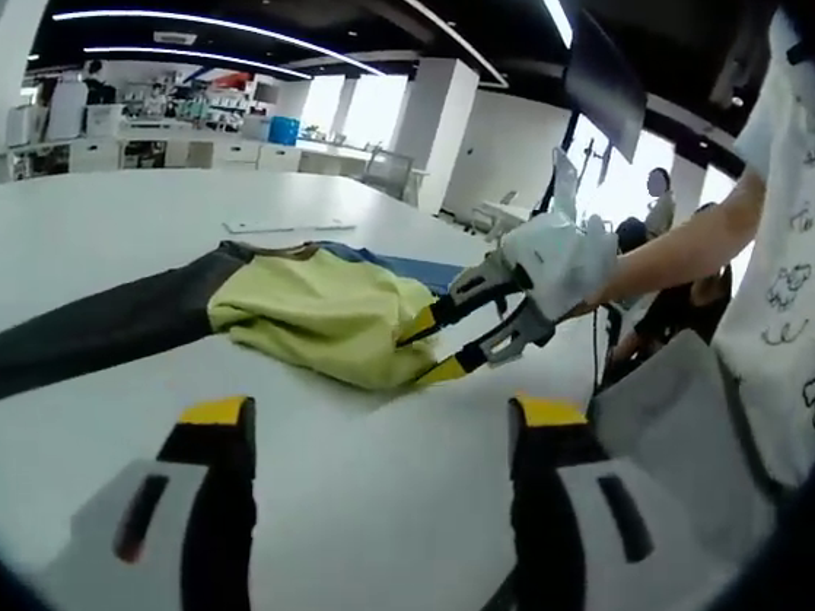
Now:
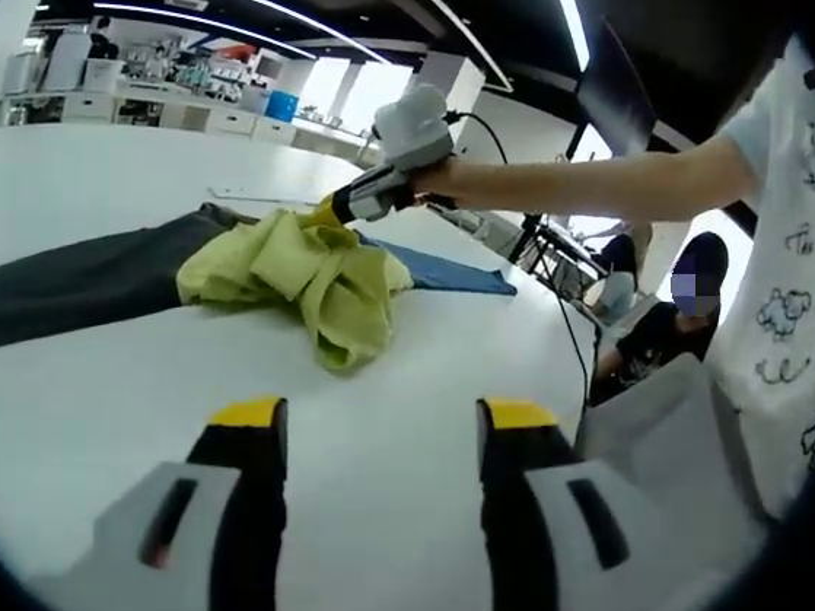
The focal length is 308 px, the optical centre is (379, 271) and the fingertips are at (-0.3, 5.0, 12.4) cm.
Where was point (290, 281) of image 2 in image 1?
[314, 306]
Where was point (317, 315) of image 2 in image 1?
[343, 337]
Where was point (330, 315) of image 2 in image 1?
[356, 336]
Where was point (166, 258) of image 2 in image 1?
[194, 294]
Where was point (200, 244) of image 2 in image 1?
[224, 278]
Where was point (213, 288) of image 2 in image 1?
[241, 317]
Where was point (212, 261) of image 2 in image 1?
[236, 293]
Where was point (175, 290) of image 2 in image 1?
[207, 323]
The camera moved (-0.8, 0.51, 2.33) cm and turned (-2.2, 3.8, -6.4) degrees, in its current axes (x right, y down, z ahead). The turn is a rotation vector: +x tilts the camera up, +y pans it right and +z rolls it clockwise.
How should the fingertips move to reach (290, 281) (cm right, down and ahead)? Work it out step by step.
Match in image 1: (314, 306)
Lens distortion: small
Corrected for the turn = (314, 306) rotated by (2.2, -3.8, 6.4) degrees = (290, 286)
Disparity in y = 286 − 281 = 5 px, too small to triangulate
Estimated depth ≈ 25.7 cm
Right of the camera ≈ -7.6 cm
Down from the camera ≈ 0.9 cm
Offset = (right, down, depth) − fingertips = (-7.6, 0.9, 25.7) − (-0.3, 5.0, 12.4) = (-7.3, -4.1, 13.3) cm
Would the fingertips close on that exact spot? no
